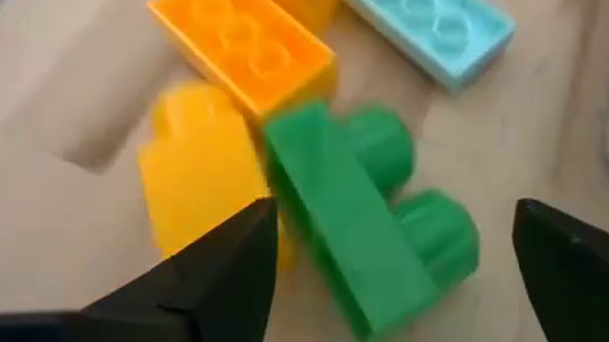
Given the location of the green block located at (374,224), what camera-frame translation (left/right, up/down, forward/back) would bring the pale teal block located at (423,6) to it? Measure in cm. Positive means right and up and forward.
Answer: -2.0, -6.8, -5.5
When the green block located at (374,224) is moved to the orange block located at (239,36), does it go right or left in the photo?
Answer: left
Would the gripper's fingertips be past the orange block located at (239,36) after a 2.7 cm push forward? Write 1 for yes and 0 for no.
Answer: 0
In which vertical direction within the image would the gripper move away from the orange block located at (239,36)?
Answer: down
